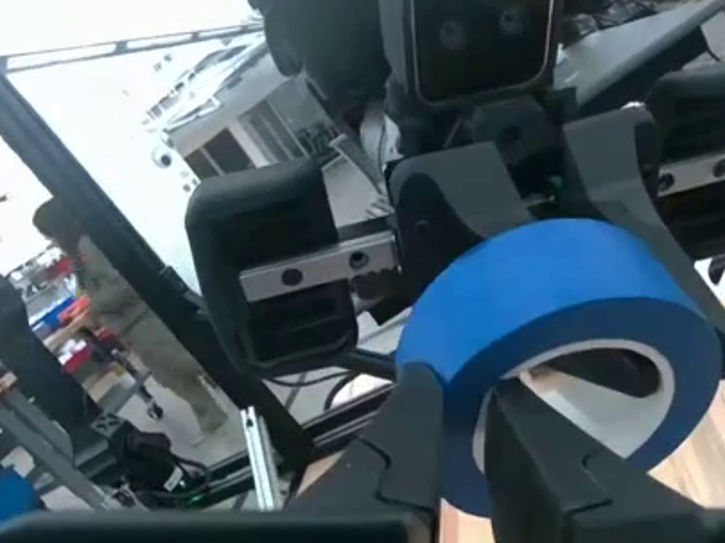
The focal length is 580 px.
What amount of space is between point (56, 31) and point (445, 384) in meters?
4.556

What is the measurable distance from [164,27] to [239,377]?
4.062m

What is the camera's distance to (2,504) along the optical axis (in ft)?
10.113

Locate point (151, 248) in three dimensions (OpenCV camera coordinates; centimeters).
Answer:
(-22.9, -2.5, 66.2)

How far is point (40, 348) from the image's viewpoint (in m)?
0.792

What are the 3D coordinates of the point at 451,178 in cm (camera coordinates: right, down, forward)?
(2.3, -2.4, 15.2)

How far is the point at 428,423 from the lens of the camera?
8.0 cm

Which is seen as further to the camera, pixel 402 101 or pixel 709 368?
pixel 402 101

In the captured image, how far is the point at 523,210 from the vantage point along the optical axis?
14.8cm

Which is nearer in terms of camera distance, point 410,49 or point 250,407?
point 410,49

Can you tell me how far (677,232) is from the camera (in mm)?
195

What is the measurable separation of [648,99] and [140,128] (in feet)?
14.126

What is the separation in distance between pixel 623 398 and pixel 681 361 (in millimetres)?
19

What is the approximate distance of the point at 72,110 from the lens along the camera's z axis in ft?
12.761

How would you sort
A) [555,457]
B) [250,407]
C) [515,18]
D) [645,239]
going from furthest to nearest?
1. [250,407]
2. [515,18]
3. [645,239]
4. [555,457]

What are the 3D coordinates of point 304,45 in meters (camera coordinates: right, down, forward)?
(-0.021, -0.085, 0.226)

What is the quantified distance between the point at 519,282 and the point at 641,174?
89mm

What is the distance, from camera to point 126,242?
650 mm

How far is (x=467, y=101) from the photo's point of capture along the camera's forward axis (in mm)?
183

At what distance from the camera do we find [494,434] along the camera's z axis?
8.8 centimetres

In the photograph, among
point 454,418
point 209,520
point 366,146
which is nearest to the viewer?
point 209,520

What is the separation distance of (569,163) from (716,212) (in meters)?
0.076
